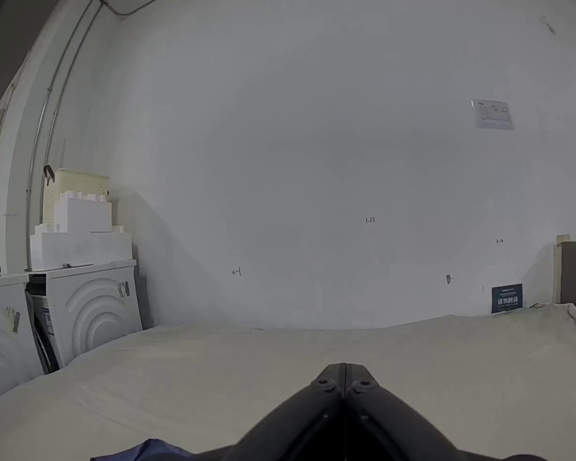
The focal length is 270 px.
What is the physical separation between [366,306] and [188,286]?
0.92 meters

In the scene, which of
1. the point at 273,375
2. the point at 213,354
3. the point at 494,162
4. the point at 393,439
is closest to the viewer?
the point at 393,439

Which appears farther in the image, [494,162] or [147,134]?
[147,134]

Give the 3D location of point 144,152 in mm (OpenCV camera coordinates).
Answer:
(-918, -488, 1500)

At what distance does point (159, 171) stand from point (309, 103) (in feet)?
3.04

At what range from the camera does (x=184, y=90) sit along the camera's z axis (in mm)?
1441

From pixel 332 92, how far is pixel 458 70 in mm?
674

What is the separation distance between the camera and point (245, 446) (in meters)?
0.05

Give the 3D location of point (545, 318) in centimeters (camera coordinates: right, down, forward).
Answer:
(98.0, 33.3, 64.0)

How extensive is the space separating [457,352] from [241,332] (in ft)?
2.81

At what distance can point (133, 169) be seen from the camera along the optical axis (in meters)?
1.52

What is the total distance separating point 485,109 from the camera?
965 mm

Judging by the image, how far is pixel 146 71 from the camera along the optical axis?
61.95 inches

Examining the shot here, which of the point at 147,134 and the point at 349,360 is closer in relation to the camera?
the point at 349,360

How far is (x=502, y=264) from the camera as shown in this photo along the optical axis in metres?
0.92

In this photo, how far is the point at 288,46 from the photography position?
4.146ft

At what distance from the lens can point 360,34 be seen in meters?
1.15

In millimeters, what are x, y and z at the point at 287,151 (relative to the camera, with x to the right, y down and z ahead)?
(-10, -374, 1228)

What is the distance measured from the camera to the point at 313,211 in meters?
1.18

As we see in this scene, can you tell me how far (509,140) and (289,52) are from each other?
4.046ft

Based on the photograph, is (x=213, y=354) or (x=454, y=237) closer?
(x=213, y=354)

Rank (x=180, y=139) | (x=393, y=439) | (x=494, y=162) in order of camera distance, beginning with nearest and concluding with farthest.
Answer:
(x=393, y=439)
(x=494, y=162)
(x=180, y=139)

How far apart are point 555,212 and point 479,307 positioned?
25.48 inches
